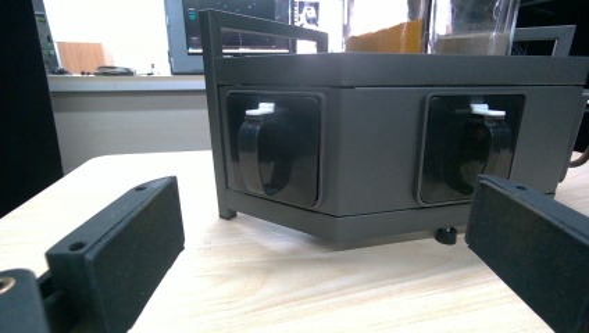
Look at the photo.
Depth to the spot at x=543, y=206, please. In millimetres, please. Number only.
74

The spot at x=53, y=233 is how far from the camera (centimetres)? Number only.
24.0

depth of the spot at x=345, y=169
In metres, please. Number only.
0.195

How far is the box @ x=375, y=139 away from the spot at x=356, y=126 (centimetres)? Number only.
1.7

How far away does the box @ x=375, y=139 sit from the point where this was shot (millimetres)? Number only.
194

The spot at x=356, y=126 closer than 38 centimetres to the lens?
yes

